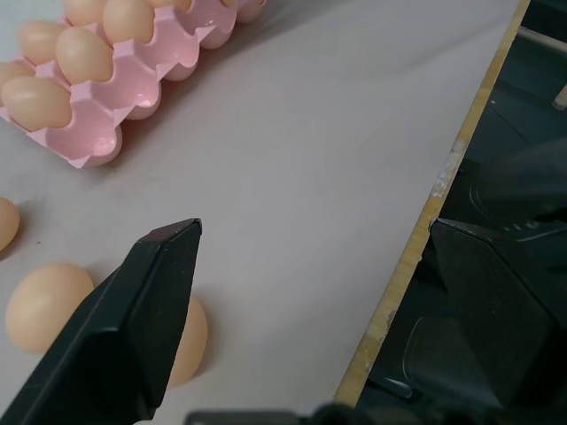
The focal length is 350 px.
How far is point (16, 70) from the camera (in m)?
0.26
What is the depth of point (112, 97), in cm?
25.6
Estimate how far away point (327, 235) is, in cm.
21.3
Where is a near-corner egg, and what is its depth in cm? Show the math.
Pixel: (38, 35)
Opposite edges: (41, 20), (41, 64)
Size in pixels = 64 − 20 = 44 px
True size ≈ 3.4 cm
Depth = focal length × true size / size in pixels = 350 × 3.4 / 44 = 27.0 cm
